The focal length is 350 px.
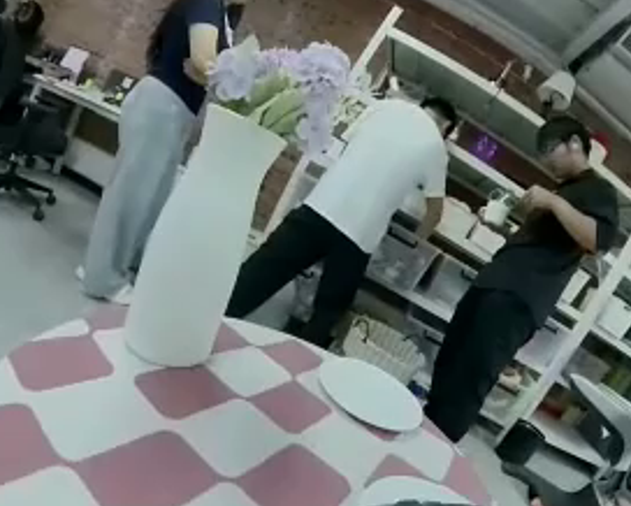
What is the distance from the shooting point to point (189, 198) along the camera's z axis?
0.318 meters

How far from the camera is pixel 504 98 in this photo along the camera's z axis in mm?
1778

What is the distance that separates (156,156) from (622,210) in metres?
2.643

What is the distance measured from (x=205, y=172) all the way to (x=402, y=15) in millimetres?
2856

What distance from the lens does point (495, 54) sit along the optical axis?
7.669 feet

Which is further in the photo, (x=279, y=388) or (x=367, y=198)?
(x=367, y=198)

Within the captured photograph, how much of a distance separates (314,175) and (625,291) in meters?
2.263

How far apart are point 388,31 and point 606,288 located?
79.35 inches

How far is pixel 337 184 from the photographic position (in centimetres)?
146.1

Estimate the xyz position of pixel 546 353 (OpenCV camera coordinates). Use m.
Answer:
(1.404, 0.582, 1.774)

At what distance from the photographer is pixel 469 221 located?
74.58 inches

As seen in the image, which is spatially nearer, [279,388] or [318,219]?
[279,388]

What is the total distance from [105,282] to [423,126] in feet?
5.042

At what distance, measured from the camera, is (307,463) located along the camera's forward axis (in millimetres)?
273

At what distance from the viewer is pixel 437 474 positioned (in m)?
0.313

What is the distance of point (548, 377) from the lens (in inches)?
69.22

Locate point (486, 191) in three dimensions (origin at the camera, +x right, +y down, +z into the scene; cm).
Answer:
(110.7, -45.5, 219.4)

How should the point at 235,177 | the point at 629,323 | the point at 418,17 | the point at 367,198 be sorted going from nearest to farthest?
the point at 235,177
the point at 367,198
the point at 629,323
the point at 418,17

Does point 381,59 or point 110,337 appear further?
point 381,59

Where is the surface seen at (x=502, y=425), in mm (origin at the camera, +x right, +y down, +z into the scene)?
(1112, 1041, 1742)

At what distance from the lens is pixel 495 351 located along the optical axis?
1083 mm

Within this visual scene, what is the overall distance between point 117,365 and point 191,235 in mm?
132

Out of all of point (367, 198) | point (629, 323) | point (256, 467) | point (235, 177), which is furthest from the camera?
point (629, 323)
